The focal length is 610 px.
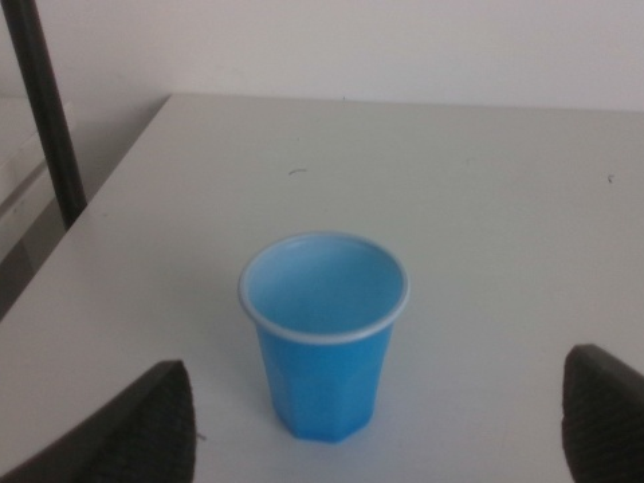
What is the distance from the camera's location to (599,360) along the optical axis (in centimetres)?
10.2

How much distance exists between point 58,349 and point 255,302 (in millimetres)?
137

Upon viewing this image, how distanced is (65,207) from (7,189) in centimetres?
7.5

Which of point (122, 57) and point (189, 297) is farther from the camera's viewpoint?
point (122, 57)

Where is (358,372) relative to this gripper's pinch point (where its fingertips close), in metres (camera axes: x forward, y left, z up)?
(0.140, -0.003, -0.027)

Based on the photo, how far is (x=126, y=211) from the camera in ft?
1.504

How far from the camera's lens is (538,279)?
0.381 meters

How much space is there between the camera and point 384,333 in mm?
254

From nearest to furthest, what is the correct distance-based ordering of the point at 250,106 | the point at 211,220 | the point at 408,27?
1. the point at 211,220
2. the point at 408,27
3. the point at 250,106

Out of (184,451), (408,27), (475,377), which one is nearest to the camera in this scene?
(184,451)

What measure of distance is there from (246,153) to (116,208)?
122mm

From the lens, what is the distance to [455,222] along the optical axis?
0.439 m

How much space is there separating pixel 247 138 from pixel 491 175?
0.220 meters

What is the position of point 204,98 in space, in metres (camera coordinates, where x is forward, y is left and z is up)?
(0.637, 0.120, 0.147)

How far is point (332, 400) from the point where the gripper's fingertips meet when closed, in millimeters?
151

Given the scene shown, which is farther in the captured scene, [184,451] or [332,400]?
[332,400]

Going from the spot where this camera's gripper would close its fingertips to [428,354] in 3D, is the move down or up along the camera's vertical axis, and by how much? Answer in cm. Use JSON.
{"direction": "down", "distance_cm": 3.3}

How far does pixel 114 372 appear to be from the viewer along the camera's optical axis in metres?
0.325

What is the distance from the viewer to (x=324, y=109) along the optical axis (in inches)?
24.19

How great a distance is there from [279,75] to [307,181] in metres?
0.170

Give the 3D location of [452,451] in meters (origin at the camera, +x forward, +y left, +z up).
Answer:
(0.277, -0.060, -0.097)

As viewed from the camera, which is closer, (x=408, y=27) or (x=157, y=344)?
(x=157, y=344)

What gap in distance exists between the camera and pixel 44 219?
0.588 metres

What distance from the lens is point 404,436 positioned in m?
0.285

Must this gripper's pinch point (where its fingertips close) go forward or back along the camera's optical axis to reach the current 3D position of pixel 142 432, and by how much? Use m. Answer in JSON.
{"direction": "back", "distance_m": 0.022}

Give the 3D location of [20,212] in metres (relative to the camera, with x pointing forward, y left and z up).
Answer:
(0.531, 0.250, 0.024)
